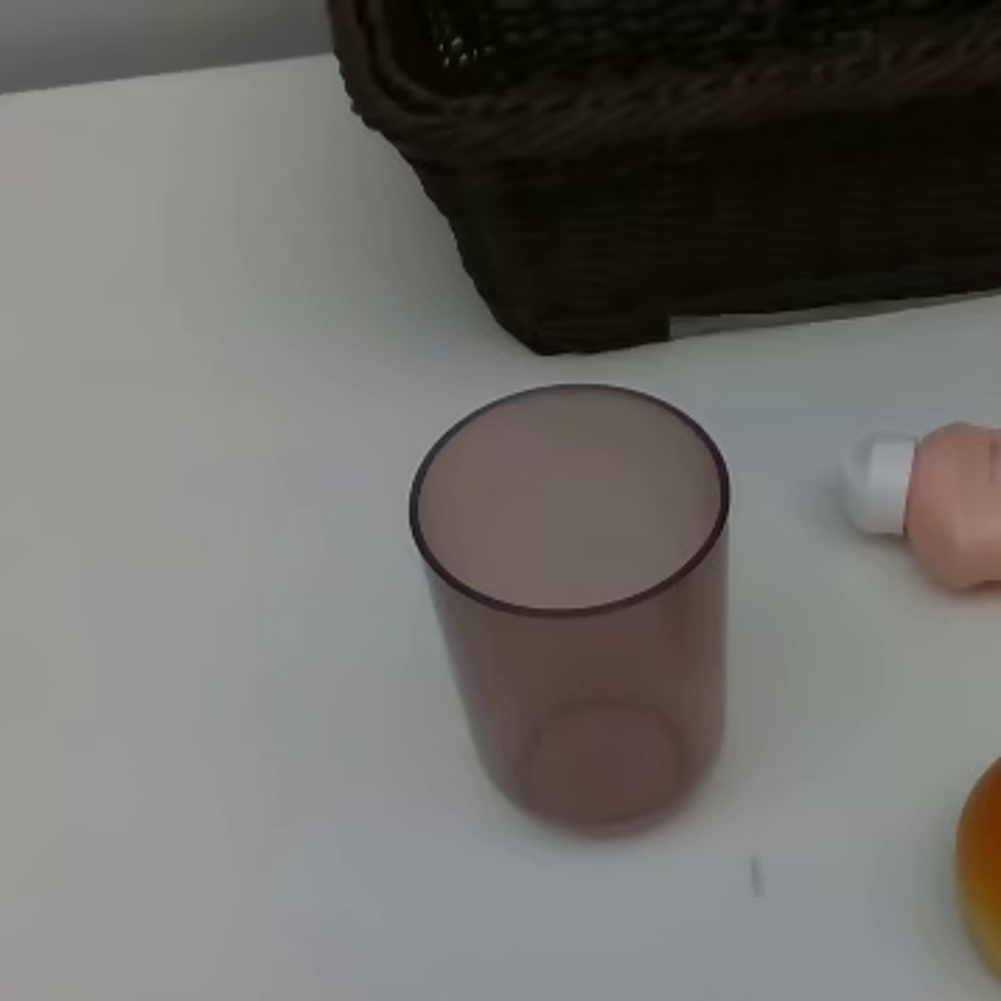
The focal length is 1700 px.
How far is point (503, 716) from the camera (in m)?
0.382
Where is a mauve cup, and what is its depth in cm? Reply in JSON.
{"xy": [567, 511], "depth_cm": 39.0}
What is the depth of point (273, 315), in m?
0.541
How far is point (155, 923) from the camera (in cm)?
41.4
